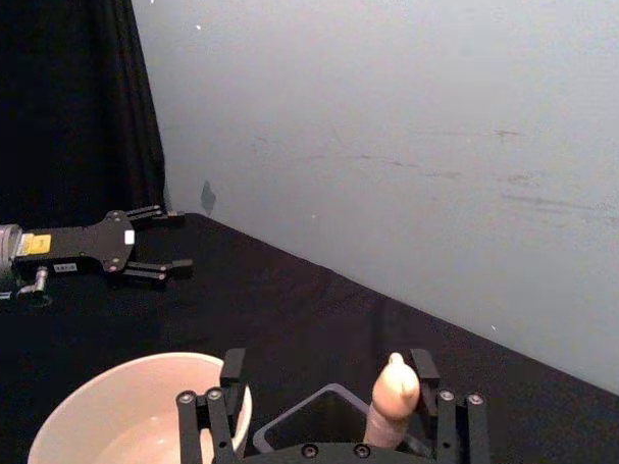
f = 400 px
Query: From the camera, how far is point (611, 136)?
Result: roughly 31.5 centimeters
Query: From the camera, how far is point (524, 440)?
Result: roughly 31.4 centimeters
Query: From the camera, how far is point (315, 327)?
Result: roughly 46.7 centimeters
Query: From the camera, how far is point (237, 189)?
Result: roughly 76.0 centimeters
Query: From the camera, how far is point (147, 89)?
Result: roughly 92.1 centimeters
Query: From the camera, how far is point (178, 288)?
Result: roughly 57.3 centimeters
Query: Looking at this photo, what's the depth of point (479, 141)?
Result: roughly 39.4 centimeters
